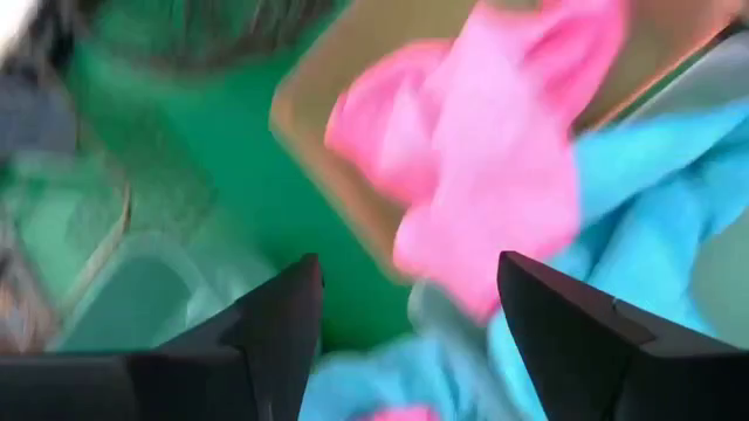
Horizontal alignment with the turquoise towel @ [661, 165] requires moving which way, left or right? right
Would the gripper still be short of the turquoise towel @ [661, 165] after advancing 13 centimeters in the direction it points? no
